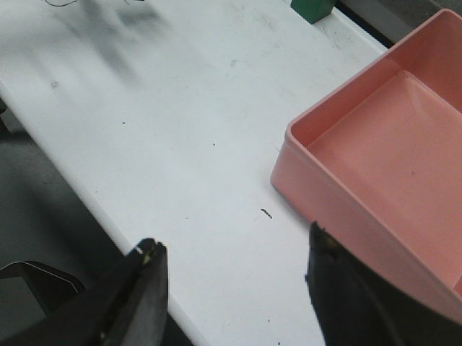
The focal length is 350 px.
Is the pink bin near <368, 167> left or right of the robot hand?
Looks like right.
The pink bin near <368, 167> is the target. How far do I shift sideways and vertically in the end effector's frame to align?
Go 0.164 m to the right and 0.085 m down.
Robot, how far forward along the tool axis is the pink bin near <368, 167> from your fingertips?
0.308 m.
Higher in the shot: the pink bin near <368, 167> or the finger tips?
The pink bin near <368, 167> is higher in the shot.
